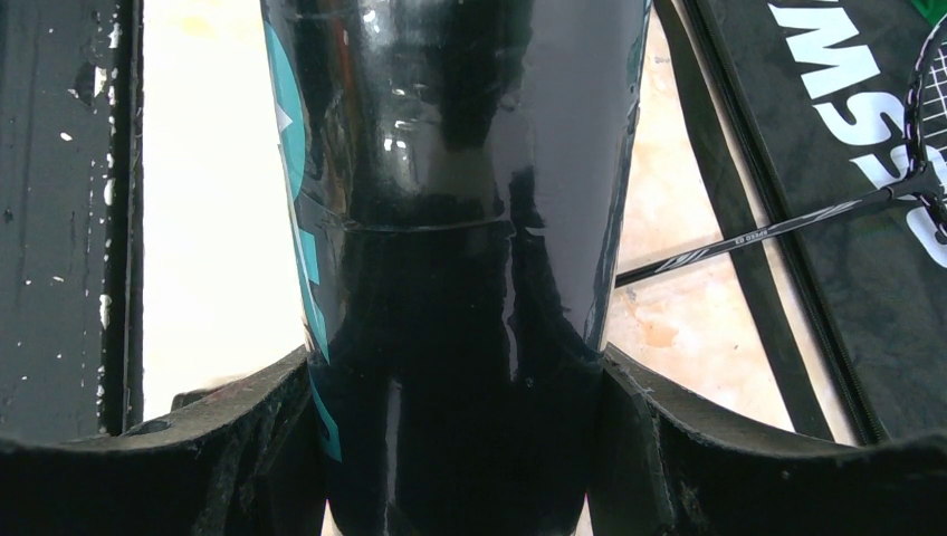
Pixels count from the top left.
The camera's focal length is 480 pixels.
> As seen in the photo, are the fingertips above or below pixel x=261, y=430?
above
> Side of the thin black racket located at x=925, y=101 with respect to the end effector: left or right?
right
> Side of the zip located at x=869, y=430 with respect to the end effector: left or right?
right
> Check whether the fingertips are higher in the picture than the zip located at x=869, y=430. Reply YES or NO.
YES
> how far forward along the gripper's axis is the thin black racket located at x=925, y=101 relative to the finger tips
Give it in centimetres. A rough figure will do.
approximately 18 cm
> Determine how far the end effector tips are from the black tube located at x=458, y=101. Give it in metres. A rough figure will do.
approximately 0.10 m
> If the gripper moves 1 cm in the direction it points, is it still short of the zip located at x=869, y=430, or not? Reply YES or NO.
YES
